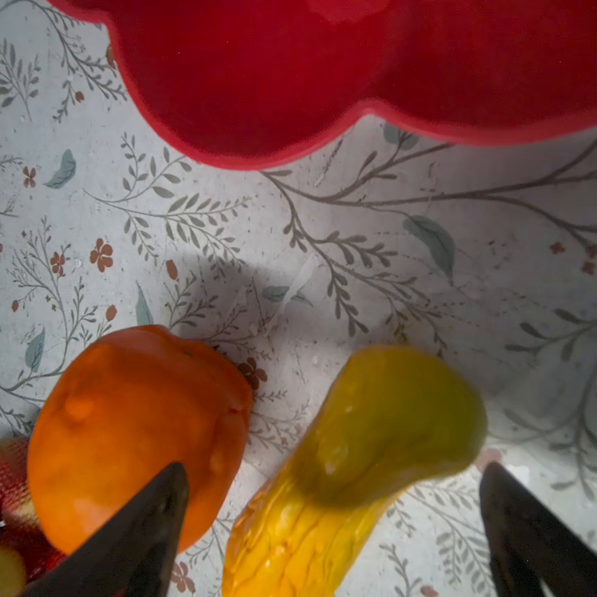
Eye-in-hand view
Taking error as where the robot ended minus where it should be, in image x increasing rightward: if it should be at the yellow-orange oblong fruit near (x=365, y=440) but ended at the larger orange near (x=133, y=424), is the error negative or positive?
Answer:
negative
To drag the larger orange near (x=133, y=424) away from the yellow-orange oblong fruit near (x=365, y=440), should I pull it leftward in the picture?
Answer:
yes
